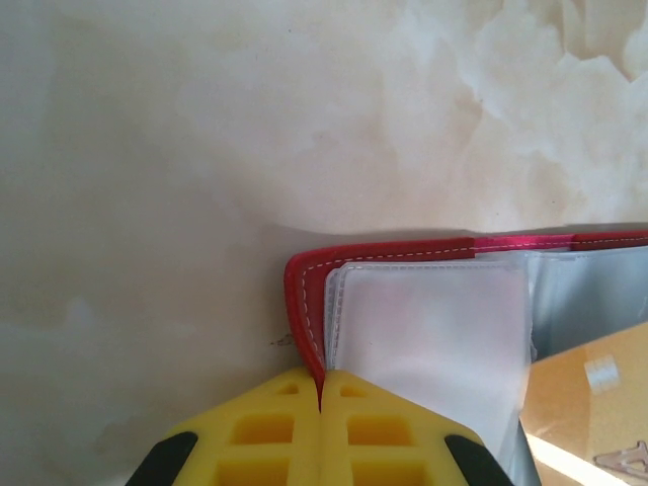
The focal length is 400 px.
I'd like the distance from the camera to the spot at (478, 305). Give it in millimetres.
107 mm
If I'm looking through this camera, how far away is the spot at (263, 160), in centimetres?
8.2 cm
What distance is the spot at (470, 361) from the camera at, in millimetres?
108 mm
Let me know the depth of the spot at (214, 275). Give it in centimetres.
8.3 cm
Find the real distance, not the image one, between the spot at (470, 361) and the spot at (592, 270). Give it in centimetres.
6.0 cm
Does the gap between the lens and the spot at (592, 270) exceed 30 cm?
no
